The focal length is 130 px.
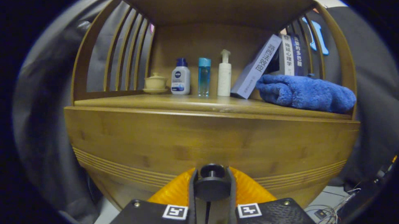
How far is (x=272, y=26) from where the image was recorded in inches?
14.91

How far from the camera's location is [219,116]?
0.485ft

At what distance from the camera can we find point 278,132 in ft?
0.46

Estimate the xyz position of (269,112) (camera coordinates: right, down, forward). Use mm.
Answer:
(83, -1, 146)

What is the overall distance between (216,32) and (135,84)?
384mm

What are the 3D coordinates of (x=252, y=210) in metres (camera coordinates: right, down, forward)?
(0.030, 0.068, 0.055)

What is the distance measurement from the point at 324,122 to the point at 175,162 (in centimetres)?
22.1

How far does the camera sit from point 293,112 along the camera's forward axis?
139 mm

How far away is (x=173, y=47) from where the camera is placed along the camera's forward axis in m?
0.47

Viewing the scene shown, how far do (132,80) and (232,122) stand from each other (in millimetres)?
387

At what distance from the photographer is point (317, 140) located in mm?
135

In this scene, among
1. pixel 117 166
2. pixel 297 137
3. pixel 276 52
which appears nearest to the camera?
pixel 297 137

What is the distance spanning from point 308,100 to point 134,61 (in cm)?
48.4

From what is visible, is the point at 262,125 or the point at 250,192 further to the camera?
the point at 262,125

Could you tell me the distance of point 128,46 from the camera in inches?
13.00

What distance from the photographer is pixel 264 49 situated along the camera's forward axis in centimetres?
29.8

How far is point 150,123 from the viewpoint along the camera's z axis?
15.5 cm

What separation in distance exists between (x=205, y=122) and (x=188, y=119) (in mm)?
20

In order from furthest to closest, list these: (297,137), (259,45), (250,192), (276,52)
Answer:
(259,45) → (276,52) → (297,137) → (250,192)

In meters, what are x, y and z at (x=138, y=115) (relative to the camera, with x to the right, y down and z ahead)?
(-0.076, 0.004, 0.155)

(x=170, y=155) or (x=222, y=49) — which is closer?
(x=170, y=155)

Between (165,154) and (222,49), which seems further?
(222,49)

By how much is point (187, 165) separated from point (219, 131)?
0.212ft
